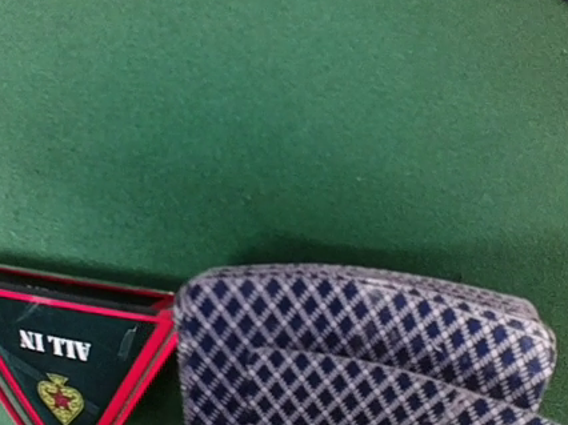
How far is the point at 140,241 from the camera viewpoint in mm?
86

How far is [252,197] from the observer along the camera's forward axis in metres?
0.082

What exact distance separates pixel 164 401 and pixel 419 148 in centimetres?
7.5

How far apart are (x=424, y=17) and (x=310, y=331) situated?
0.188ft

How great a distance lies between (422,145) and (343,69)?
19 mm

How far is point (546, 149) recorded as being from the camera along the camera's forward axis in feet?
0.244

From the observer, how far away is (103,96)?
3.21 inches

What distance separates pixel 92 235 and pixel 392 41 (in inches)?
2.70

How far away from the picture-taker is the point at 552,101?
0.073 m

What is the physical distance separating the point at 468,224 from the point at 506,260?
0.035ft

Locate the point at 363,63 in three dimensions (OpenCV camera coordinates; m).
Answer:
(0.014, -0.026, 0.076)

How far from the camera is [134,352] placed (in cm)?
8.7

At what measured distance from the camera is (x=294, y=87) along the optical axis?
0.078 meters

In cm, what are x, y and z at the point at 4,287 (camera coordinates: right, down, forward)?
(-6.2, 1.6, 8.7)

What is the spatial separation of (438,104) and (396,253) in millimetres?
28

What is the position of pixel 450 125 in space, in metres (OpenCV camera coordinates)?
(0.029, -0.016, 0.076)

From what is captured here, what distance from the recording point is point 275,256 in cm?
8.4

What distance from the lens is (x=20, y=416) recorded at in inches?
3.72
